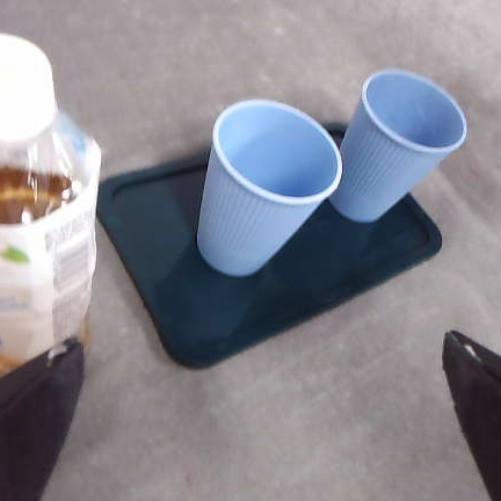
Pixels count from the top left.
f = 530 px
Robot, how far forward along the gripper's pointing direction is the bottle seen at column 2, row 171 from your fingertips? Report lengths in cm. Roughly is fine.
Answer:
6cm
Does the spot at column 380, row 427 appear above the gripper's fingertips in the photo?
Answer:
no
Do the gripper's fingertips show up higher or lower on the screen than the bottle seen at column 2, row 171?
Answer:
lower
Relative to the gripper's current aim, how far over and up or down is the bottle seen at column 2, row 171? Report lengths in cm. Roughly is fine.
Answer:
left by 9cm; up by 3cm
